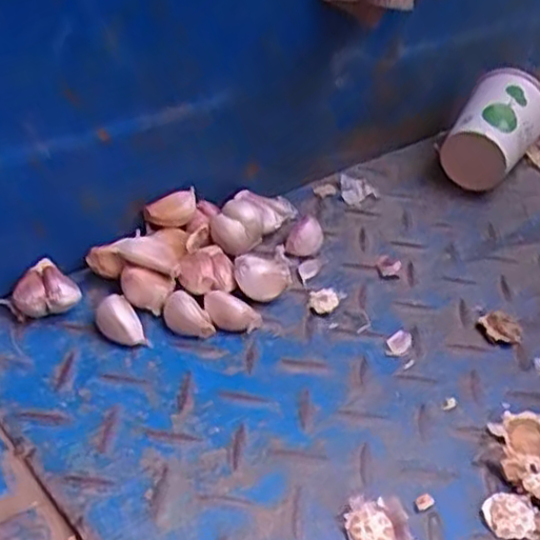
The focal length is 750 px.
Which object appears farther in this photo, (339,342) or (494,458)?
(339,342)

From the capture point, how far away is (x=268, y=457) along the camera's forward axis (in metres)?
0.36

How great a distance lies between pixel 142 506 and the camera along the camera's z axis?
0.33 meters

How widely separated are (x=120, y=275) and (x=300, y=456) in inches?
5.94

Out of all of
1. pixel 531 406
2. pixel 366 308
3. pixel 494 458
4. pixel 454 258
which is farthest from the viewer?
pixel 454 258

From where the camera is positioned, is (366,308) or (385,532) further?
(366,308)

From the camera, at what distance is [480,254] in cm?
51.3

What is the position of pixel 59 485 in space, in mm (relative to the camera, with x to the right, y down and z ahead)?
(-94, 97, 335)

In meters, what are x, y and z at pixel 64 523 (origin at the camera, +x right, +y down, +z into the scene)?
(-0.089, 0.110, 0.324)

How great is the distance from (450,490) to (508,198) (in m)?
0.29

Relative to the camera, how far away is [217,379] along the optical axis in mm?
399

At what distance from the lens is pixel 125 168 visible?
0.42 m

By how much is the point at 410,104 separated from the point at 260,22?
17.2 cm

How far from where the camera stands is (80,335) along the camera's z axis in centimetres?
41.0

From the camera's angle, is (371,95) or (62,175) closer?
(62,175)

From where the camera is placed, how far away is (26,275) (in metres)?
0.41

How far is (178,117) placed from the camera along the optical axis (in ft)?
1.42

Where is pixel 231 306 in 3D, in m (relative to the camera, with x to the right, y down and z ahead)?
(-0.023, 0.021, 0.434)

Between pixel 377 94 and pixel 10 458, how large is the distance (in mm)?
352

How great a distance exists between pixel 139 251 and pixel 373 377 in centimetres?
15.4

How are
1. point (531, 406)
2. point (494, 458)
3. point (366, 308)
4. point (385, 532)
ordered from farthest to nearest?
point (366, 308) > point (531, 406) > point (494, 458) > point (385, 532)

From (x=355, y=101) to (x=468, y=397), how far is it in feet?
0.77

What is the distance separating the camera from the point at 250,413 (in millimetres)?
382
